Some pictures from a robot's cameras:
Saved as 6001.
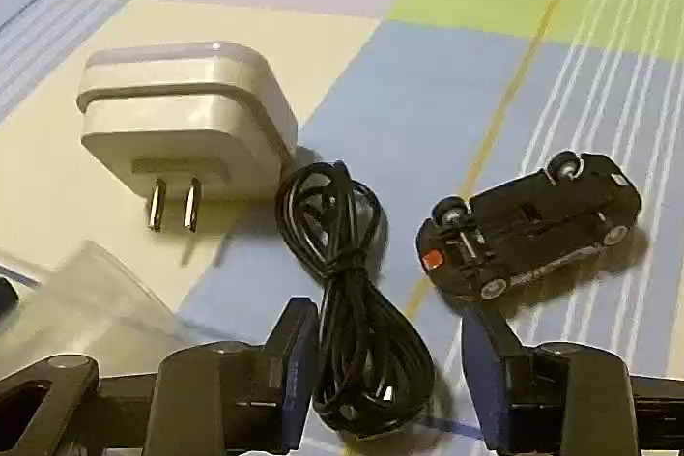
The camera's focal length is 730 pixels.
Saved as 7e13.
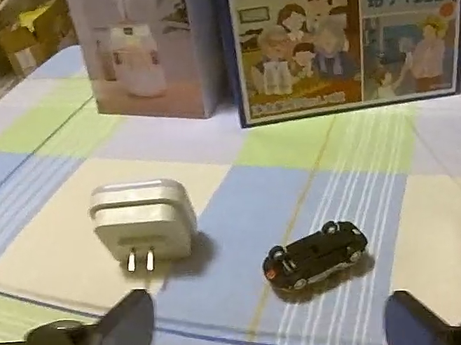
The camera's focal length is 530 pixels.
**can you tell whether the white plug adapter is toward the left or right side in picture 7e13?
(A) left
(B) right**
(A) left

